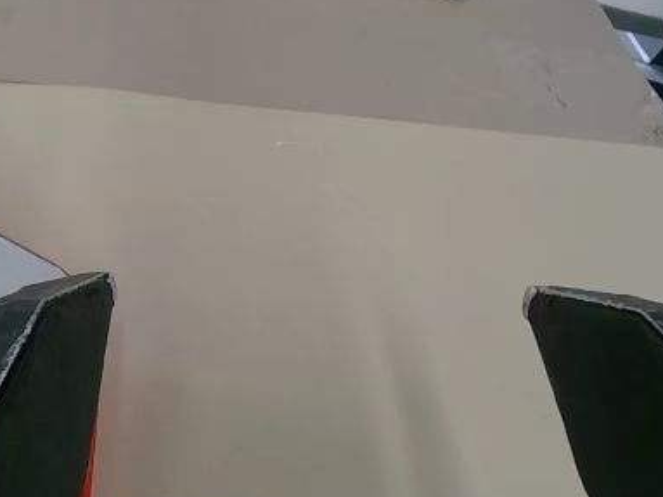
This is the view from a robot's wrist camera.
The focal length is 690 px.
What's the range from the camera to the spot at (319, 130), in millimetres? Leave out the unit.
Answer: 244
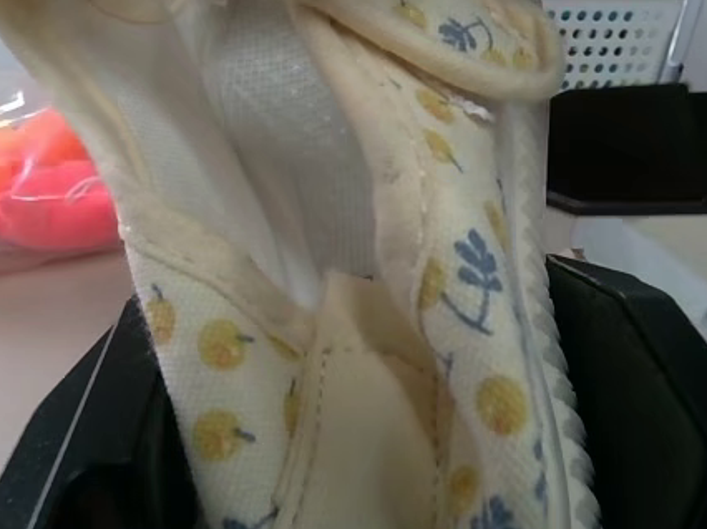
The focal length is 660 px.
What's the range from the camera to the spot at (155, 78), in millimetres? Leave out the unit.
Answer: 75
